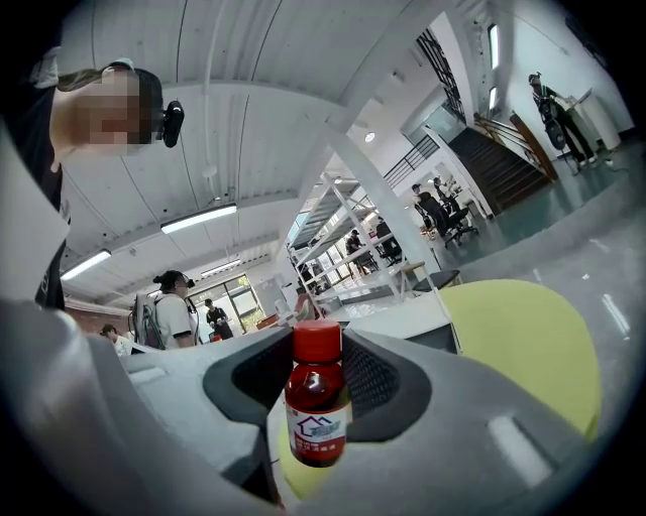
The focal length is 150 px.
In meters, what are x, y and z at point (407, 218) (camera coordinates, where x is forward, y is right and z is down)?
(1.607, 1.019, -0.417)

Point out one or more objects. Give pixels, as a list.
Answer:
- small bottle (317, 408)

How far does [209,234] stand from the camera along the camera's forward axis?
9.418 feet

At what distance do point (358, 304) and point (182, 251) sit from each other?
394.8 cm

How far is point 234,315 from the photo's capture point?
15.413ft

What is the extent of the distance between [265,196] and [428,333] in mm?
3121

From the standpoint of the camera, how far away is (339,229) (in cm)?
209.1

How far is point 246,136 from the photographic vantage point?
4.997 feet

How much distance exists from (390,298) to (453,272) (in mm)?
1136

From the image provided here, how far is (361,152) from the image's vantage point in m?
1.82

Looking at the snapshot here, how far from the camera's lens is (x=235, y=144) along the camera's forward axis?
154.0 cm

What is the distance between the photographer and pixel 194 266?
3302mm

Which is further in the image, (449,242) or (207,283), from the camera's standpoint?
(207,283)

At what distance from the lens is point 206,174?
142.9cm

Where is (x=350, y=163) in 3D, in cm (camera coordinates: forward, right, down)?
(184.4, 41.6, -120.9)

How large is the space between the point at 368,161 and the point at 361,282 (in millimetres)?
1661

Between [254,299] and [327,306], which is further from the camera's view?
[254,299]
